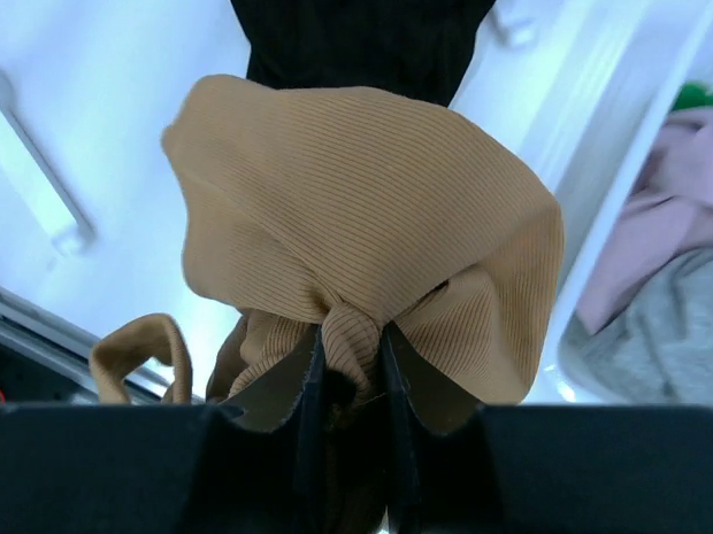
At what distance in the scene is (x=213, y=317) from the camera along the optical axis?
1.418 feet

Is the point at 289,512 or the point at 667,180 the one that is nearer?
the point at 289,512

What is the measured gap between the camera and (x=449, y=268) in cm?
14.1

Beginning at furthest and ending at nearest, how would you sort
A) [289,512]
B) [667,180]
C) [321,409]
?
[667,180]
[321,409]
[289,512]

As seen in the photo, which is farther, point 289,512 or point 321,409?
point 321,409

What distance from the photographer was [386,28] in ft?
1.31

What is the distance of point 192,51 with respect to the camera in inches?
17.53

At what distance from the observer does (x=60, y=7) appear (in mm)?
449

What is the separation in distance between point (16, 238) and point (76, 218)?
0.07 meters

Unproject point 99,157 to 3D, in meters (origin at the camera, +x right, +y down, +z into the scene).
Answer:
(-0.253, -0.107, 0.441)

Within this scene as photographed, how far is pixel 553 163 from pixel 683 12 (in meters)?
0.20

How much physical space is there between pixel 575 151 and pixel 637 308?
0.583 feet

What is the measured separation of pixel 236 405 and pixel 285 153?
94 mm

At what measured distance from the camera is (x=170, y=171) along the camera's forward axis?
44.0cm

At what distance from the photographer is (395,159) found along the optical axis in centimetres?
13.8

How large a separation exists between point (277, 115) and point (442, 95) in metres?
0.29

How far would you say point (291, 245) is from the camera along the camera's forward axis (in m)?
0.14

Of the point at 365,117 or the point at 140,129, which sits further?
the point at 140,129

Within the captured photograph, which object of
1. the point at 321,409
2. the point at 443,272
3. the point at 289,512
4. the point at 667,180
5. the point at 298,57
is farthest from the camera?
the point at 298,57

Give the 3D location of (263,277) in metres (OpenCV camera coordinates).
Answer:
(-0.030, 0.003, 0.147)

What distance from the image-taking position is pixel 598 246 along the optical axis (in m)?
0.32

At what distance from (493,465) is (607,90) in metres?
0.51

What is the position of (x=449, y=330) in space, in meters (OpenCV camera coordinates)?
(0.032, 0.022, 0.155)
